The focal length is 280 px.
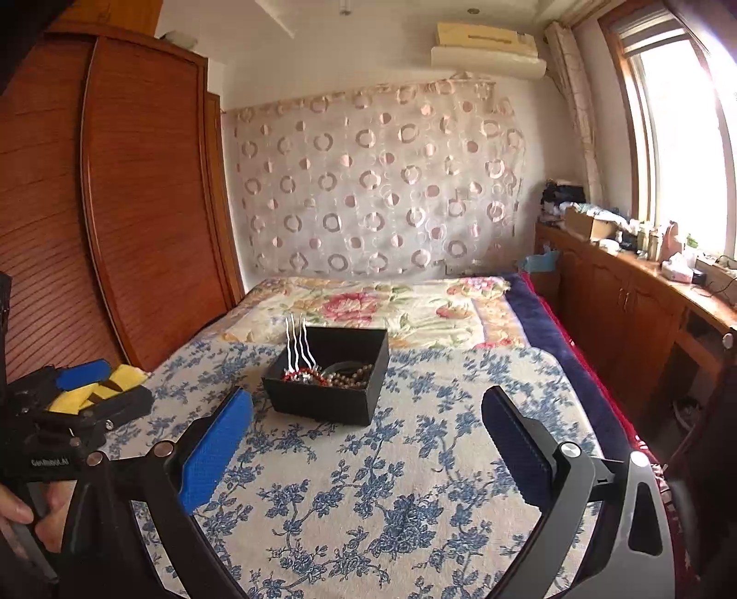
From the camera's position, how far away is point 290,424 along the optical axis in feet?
1.03

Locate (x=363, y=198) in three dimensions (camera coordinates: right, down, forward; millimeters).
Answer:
(-28, -835, 2009)

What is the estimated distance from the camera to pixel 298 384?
29.6cm

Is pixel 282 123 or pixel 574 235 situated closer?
pixel 574 235

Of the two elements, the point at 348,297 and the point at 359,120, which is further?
the point at 359,120

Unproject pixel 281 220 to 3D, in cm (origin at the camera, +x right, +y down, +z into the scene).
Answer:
(-69.4, -72.6, 214.8)

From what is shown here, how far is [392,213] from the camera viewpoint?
202.8cm

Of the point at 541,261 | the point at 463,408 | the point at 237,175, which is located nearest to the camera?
the point at 463,408

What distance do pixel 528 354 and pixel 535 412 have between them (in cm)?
12.3

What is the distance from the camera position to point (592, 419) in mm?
523

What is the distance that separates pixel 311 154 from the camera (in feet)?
6.23

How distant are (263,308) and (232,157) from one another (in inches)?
62.07

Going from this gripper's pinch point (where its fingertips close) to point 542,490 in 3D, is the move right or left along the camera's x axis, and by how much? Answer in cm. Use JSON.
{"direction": "right", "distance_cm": 4.7}

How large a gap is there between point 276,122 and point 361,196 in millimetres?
948

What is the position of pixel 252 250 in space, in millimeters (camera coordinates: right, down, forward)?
(-987, -517, 2278)

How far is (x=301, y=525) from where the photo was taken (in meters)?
0.19

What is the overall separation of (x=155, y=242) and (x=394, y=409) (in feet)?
3.64

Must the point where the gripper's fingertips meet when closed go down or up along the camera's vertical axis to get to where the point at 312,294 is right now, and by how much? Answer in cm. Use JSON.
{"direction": "up", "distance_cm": 11.9}

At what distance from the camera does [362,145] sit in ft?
6.02

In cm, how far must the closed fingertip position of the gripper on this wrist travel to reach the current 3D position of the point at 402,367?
27.5

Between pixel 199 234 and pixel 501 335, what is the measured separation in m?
1.39

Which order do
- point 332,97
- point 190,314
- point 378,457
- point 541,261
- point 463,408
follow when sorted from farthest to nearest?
point 332,97 → point 541,261 → point 190,314 → point 463,408 → point 378,457

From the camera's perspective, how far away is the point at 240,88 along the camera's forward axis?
1.68 metres

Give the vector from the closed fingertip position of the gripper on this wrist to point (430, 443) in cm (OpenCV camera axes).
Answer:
(6.6, 10.4, 14.1)

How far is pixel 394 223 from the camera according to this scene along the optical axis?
206.1 centimetres

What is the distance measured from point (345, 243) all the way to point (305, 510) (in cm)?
208.7

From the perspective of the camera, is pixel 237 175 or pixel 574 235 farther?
pixel 237 175
